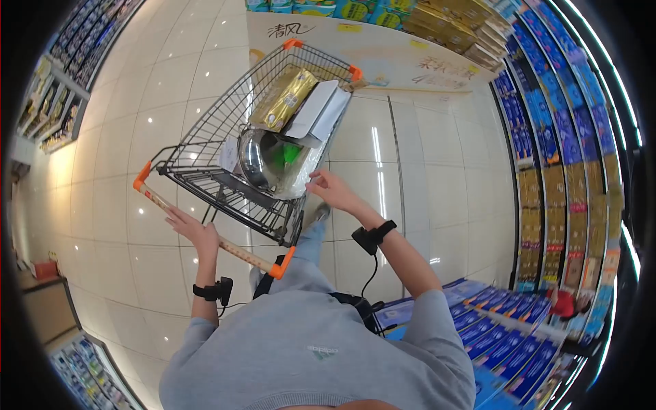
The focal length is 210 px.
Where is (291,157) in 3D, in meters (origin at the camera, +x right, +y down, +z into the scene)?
(-0.176, -0.199, 0.981)

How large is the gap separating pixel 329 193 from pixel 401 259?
212 millimetres

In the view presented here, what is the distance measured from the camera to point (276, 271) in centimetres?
47.5

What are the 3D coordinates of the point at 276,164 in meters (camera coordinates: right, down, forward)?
(-0.242, -0.166, 0.965)

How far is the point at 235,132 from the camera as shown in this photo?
862mm

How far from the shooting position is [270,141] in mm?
940

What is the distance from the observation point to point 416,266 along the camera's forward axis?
0.387 m

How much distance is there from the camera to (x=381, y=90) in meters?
1.691

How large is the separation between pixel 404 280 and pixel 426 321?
111mm

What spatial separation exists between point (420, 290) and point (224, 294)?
17.68 inches

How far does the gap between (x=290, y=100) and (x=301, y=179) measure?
339 mm

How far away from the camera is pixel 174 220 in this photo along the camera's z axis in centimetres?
42.1

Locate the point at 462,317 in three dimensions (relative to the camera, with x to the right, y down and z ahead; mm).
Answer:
(976, 859, 1113)

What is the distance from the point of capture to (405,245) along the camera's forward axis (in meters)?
0.402

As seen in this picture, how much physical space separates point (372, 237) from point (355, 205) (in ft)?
0.313

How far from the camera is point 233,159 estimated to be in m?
0.855

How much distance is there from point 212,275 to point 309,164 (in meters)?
0.521

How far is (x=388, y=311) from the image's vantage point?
1462 mm
